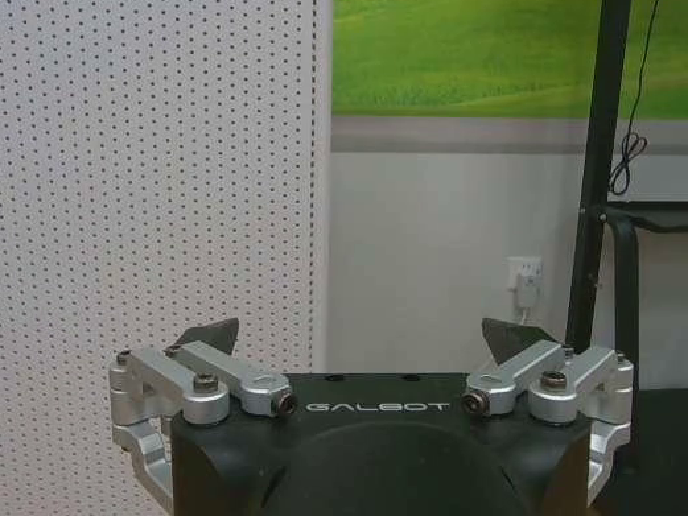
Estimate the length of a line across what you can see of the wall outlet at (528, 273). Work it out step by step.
True span ≈ 8.3 cm
Edge pixels: (509, 273), (542, 273)
Span in the image = 542 - 509 = 33 px
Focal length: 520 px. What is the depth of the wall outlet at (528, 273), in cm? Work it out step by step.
Depth = focal length · true span / span in the image = 520 · 8.3 / 33 = 130.8 cm
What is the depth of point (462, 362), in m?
1.338
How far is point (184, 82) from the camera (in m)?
0.666
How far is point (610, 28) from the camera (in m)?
1.061
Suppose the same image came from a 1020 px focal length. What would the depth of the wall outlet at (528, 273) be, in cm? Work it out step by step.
Depth = focal length · true span / span in the image = 1020 · 8.3 / 33 = 256.5 cm
